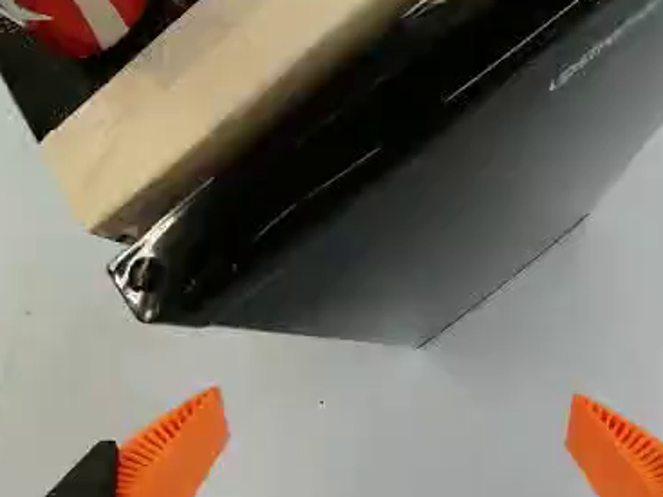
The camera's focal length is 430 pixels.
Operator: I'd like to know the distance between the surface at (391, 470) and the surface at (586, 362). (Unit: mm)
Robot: 467
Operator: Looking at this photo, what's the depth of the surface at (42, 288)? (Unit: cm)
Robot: 125.3
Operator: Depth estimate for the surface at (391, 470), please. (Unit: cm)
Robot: 85.1
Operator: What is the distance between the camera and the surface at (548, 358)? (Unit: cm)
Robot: 82.1
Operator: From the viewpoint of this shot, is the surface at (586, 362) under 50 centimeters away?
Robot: No
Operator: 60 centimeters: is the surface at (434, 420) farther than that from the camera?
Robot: Yes
